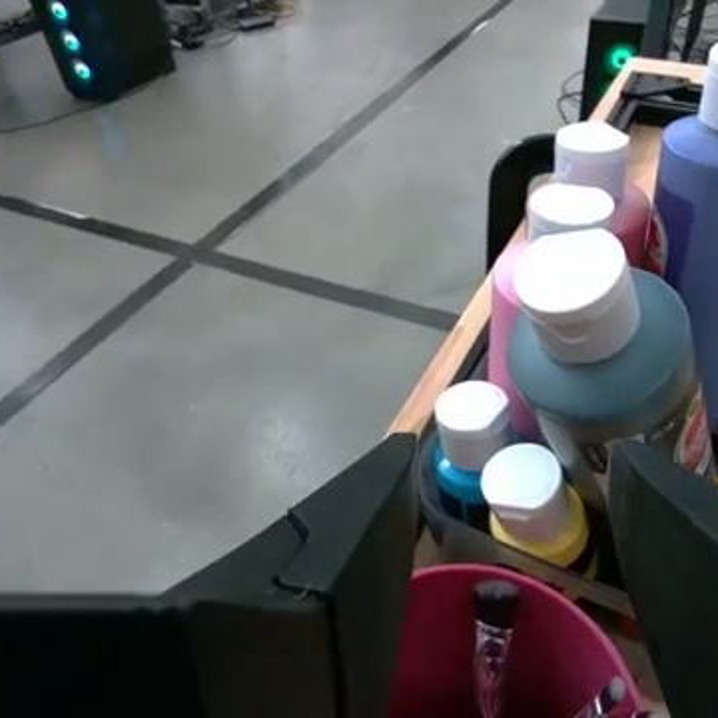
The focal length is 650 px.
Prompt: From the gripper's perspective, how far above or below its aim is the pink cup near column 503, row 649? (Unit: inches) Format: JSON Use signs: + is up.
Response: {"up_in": -2.7}

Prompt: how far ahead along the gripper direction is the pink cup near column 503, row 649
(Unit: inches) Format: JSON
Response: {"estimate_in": 1.3}

